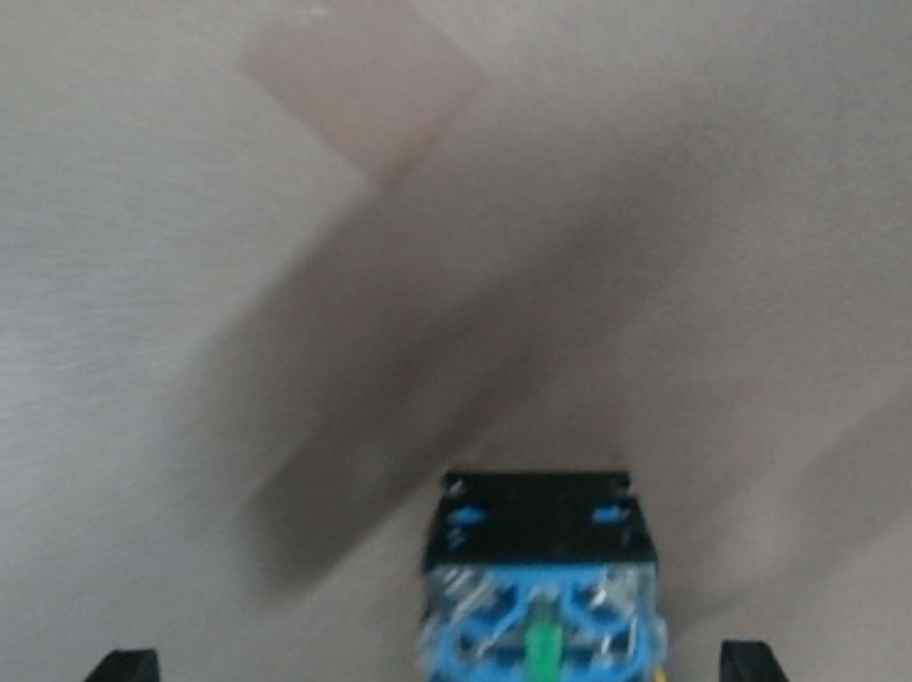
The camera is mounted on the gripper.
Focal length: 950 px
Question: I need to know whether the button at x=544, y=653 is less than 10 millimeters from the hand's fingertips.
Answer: no

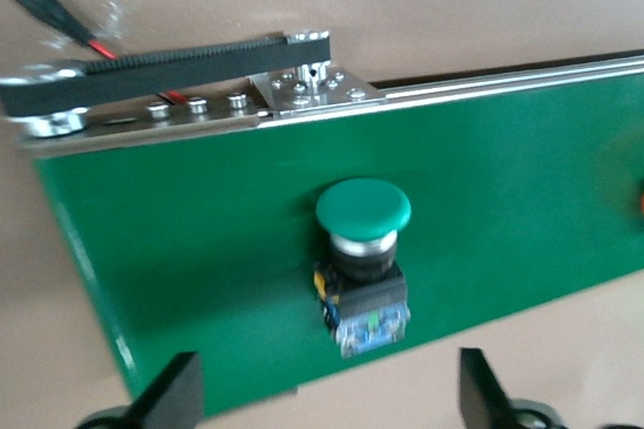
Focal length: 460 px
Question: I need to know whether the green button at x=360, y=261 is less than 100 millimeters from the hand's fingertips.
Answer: yes

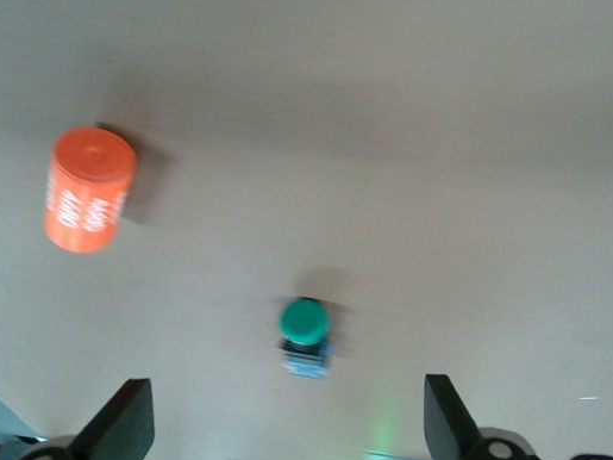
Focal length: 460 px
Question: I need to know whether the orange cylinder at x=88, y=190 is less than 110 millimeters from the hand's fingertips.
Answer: no

